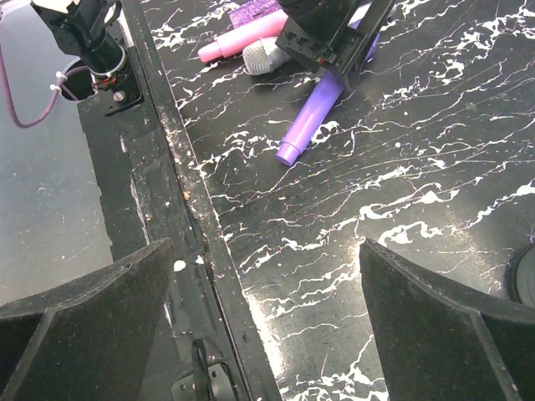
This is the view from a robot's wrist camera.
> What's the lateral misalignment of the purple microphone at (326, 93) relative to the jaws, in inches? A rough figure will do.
Something like 3 inches to the right.
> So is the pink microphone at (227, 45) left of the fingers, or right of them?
That's left.
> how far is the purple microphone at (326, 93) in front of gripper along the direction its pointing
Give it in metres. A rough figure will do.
Around 0.31 metres to go.
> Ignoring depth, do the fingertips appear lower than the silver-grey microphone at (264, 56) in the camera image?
Yes.
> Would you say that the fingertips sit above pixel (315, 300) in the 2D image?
Yes.
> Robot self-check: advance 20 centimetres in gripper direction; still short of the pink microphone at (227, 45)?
Yes.
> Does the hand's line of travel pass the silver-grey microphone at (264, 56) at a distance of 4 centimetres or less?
No.
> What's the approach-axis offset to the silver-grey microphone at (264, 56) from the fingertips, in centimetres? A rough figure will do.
That'd be 38 centimetres.
